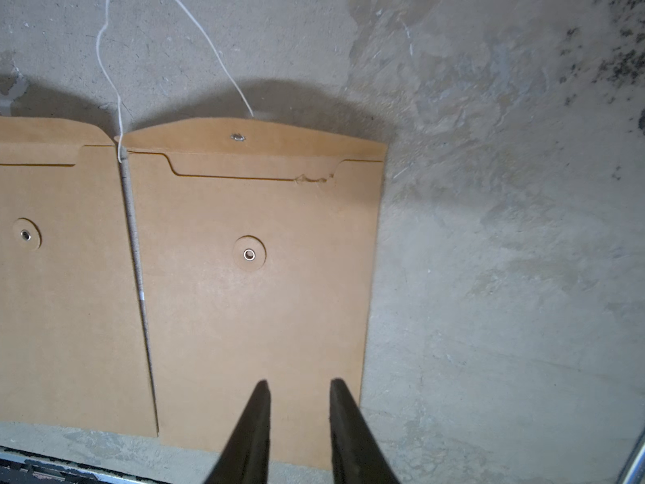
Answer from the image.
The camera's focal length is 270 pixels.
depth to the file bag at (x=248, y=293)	19.9cm
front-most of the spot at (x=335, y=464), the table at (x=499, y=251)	the spot at (x=335, y=464)
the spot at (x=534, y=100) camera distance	16.5cm
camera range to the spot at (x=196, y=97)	16.8cm
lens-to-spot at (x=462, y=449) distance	22.6cm
